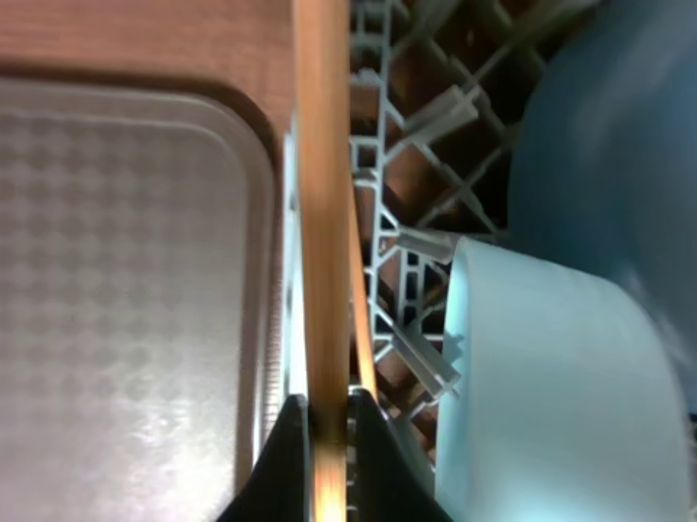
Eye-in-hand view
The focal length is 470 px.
Find the depth of the spot at pixel (182, 113). Measure in cm. Just the number.
24.1

i need the depth for the spot at pixel (591, 363)
Measure in cm. Just the number.
11.3

Distance of the spot at pixel (545, 416) from the lens? Measure in cm. Just the number.
10.7

Based on this photo, what's the distance between the spot at pixel (363, 242) and the spot at pixel (519, 226)? Measure in cm. Just the number.
8.2

